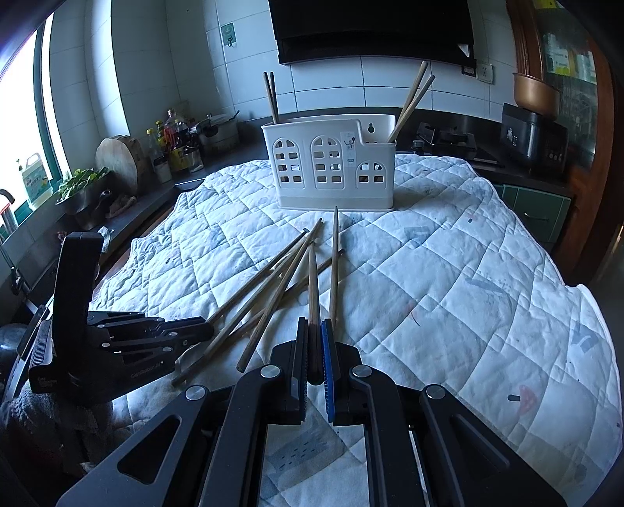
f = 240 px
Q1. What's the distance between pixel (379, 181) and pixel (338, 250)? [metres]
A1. 0.131 m

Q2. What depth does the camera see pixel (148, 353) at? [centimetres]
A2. 13.6 cm

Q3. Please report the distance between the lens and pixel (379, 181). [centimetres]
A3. 32.7 cm

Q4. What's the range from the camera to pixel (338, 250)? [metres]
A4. 0.284 m

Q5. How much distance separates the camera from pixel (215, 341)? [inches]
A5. 7.9 in

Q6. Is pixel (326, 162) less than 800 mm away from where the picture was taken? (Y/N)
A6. Y

